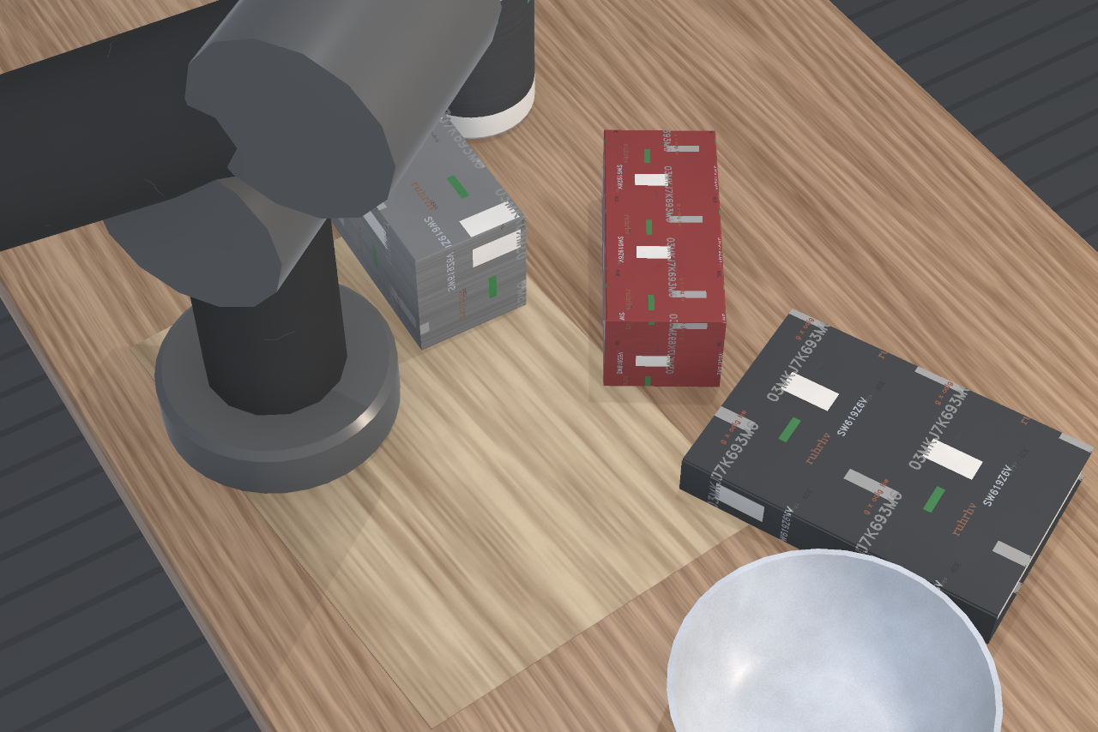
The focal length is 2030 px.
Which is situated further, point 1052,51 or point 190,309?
point 1052,51

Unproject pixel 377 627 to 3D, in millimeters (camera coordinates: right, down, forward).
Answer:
(-83, 127, 986)

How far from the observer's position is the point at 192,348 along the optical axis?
1.050 meters

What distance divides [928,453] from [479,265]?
25.1cm

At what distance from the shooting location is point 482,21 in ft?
2.796

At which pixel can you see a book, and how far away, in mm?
(886,465), 1016 mm

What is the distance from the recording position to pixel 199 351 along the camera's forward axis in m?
1.049

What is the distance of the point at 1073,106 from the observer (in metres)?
2.327

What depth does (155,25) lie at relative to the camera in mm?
857

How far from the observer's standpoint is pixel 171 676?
185.8cm

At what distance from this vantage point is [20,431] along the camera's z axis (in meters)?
2.033

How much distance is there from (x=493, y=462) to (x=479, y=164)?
161mm

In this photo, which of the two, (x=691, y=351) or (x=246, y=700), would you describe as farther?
(x=691, y=351)

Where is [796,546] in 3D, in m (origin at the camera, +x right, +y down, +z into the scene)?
(0.123, 0.090, 1.014)

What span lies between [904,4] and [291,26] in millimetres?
1755

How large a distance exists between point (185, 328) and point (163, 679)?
0.871 meters

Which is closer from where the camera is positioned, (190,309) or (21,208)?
(21,208)

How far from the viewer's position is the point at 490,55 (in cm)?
114.2
